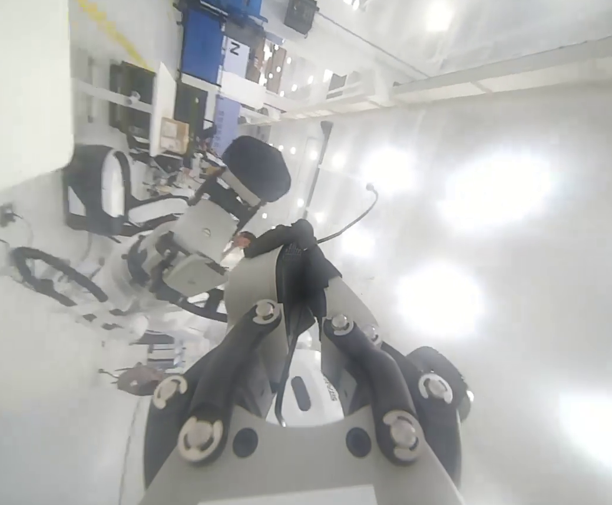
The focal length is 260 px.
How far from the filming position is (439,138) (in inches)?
155.15

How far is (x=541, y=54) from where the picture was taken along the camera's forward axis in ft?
9.04

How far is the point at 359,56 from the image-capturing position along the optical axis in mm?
5222

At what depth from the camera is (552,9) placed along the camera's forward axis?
2767mm

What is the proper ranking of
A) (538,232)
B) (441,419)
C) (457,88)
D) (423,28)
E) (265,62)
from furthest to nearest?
1. (265,62)
2. (423,28)
3. (457,88)
4. (538,232)
5. (441,419)

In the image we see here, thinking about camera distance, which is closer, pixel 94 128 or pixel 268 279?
pixel 268 279

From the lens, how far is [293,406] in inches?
18.26

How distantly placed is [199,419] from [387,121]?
5640mm

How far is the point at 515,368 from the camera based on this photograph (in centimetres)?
279.0

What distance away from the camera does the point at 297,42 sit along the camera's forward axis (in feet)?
16.50

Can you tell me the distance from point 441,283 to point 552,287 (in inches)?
46.31

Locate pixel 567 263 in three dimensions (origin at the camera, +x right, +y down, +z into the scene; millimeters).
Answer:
(2545, 106, 2521)

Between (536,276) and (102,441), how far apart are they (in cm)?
358.3

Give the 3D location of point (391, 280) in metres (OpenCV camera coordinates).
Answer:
(1.433, 0.474, 4.329)

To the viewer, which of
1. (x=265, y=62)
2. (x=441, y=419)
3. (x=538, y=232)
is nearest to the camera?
(x=441, y=419)

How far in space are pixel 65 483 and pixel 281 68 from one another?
7.40 metres

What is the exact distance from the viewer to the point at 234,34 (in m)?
5.18

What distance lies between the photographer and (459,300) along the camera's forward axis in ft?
11.10

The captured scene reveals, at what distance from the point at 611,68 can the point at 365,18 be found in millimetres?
4150

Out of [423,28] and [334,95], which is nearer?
[423,28]

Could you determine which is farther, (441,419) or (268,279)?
(268,279)

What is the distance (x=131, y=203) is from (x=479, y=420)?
4357mm

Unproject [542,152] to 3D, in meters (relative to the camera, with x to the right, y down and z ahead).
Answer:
(2.558, -1.073, 2.821)
